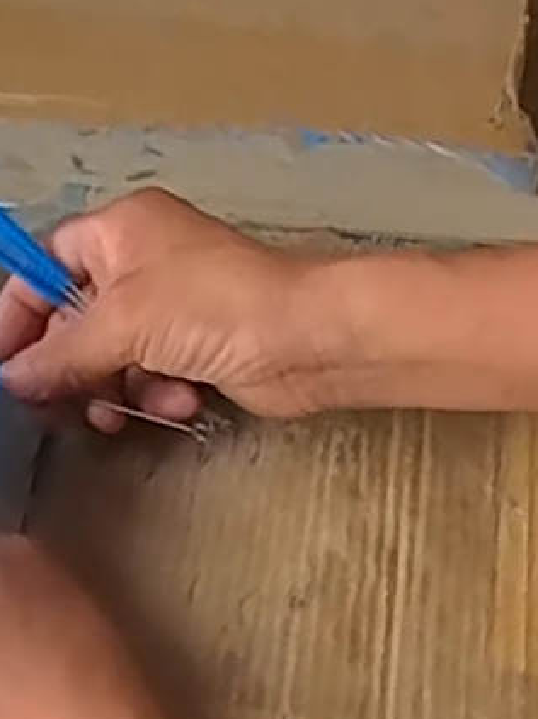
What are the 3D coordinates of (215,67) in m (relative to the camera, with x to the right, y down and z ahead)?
(-0.026, -0.145, 0.545)

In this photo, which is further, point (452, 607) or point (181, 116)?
point (181, 116)

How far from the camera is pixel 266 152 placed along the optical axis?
1.713ft

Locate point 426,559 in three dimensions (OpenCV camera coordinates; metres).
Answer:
(0.061, 0.077, 0.413)

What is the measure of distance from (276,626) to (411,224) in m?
0.194

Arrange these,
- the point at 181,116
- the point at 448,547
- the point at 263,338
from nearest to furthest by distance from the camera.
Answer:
the point at 263,338, the point at 448,547, the point at 181,116

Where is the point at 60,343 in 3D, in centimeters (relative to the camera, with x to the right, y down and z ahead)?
(-7.4, -0.6, 39.7)

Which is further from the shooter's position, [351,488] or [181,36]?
[181,36]

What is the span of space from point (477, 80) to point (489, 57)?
2.0cm

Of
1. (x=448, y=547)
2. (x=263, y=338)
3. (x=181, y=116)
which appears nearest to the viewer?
(x=263, y=338)

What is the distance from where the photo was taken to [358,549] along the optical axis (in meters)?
0.416

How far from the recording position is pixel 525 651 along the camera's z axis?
393mm

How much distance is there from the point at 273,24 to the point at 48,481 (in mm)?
267

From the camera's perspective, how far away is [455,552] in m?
0.414

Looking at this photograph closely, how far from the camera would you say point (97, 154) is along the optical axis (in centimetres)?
52.7

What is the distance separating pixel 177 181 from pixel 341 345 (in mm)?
175

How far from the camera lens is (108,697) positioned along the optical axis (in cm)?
34.7

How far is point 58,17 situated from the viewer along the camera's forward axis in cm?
57.7

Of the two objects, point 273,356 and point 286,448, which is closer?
point 273,356

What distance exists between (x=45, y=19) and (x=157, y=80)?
7.9 centimetres

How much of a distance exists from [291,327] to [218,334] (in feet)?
0.082

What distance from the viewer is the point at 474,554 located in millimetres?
413

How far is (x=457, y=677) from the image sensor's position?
0.390 metres
